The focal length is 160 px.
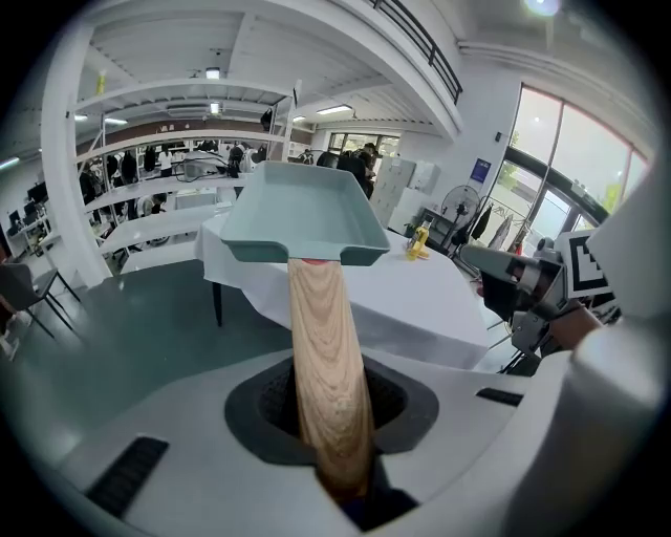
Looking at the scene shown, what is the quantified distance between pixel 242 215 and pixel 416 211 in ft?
11.904

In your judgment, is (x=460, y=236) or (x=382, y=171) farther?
(x=382, y=171)

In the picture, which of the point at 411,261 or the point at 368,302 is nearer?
the point at 368,302

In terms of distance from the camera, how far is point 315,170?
0.220 m

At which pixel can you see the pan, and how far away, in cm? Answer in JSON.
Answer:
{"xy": [300, 215], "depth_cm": 18.6}

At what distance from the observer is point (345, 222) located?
190 millimetres

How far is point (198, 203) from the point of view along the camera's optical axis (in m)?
1.778

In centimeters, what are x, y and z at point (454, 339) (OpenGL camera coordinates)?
(32.5, -19.0, -35.0)

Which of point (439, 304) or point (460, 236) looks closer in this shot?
point (439, 304)

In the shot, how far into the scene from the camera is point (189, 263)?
1.228 meters

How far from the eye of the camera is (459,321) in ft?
1.322

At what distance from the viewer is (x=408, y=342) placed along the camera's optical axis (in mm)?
396

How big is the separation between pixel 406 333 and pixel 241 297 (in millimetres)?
1189

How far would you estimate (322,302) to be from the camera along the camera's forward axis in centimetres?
10.1

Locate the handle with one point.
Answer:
(327,367)

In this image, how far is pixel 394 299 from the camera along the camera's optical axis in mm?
417

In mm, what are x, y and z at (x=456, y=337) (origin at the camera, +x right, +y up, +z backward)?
(332, -185, -350)

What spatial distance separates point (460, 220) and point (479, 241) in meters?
0.617

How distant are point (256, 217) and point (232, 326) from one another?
1077 millimetres
